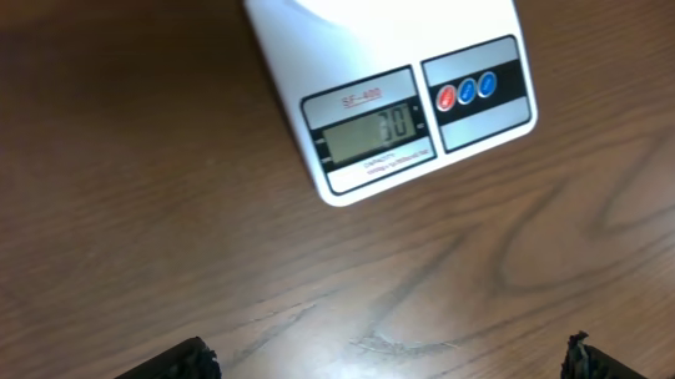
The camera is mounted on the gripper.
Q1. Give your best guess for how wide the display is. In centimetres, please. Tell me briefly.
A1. The display: about 1.9cm.

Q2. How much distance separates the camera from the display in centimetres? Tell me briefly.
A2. About 22.7cm from the camera.

